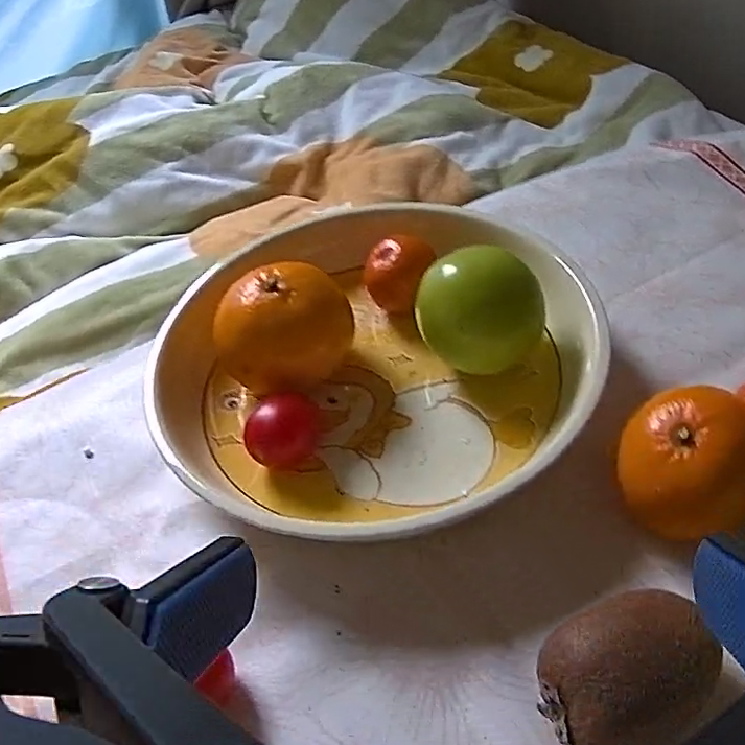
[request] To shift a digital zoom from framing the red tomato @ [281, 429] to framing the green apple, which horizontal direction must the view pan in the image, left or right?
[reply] Right
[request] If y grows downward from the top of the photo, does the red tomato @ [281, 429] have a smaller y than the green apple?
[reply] No
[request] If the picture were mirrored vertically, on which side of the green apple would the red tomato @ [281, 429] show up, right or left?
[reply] Left
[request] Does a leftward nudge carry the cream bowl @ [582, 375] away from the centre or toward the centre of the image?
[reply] Toward the centre
